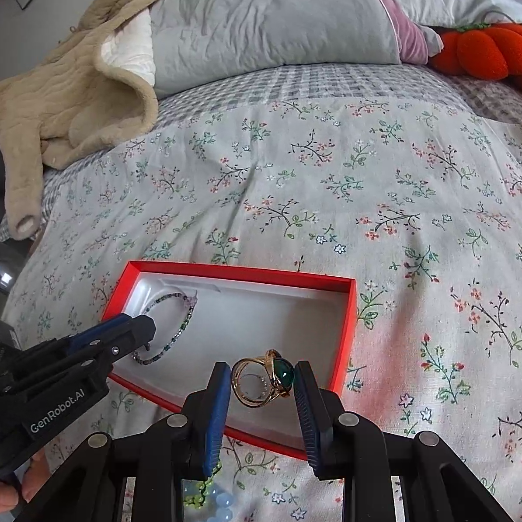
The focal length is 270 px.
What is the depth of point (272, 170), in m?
0.299
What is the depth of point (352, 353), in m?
0.177
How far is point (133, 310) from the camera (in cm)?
20.4
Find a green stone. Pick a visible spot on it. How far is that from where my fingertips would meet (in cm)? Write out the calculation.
Where the fingertips would meet: at (265, 375), depth ~ 12.9 cm
Green stone: at (282, 367), depth ~ 12.6 cm
Ahead = object depth - fingertip depth = 12.6 - 12.9 = -0.3 cm
Right of the fingertips ~ 0.8 cm
Down from the fingertips ~ -0.5 cm
Straight-line distance = sqrt(ahead**2 + right**2 + down**2) = sqrt((-0.3)**2 + 0.8**2 + (-0.5)**2) = 1.0 cm
